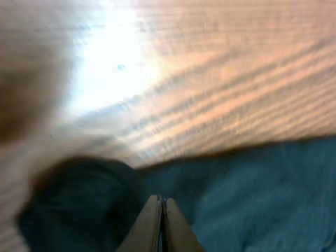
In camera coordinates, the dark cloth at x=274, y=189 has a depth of 200 mm.
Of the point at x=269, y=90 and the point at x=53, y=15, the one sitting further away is the point at x=269, y=90.
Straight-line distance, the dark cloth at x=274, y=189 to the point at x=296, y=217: 50 mm.
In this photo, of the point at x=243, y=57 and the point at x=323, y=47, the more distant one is the point at x=323, y=47.
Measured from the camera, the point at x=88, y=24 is 111 mm away.
